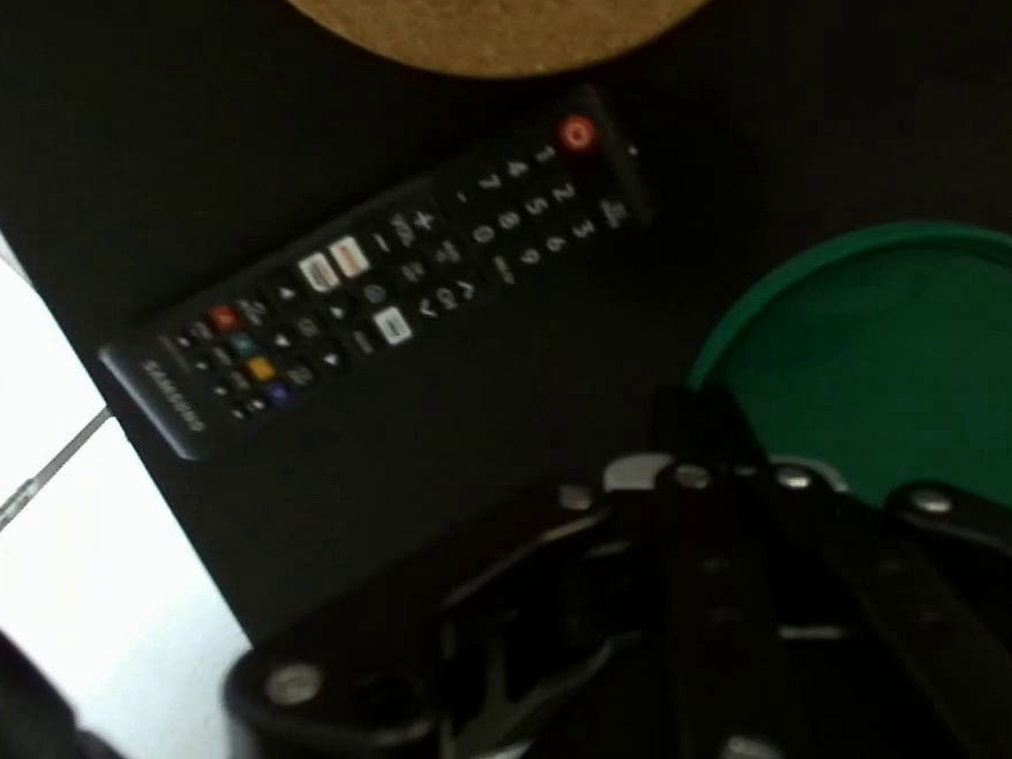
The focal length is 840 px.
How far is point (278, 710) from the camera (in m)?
0.08
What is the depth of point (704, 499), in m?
0.12
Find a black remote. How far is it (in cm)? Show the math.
Position in the image: (229, 363)
Opposite edges: (143, 409), (634, 149)
Apparent size = √((634 - 143)² + (409 - 149)²) = 556 px
Actual size ≈ 16.8 cm
Depth = focal length × actual size / apparent size = 840 × 16.8 / 556 = 25.4 cm
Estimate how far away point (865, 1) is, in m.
0.24
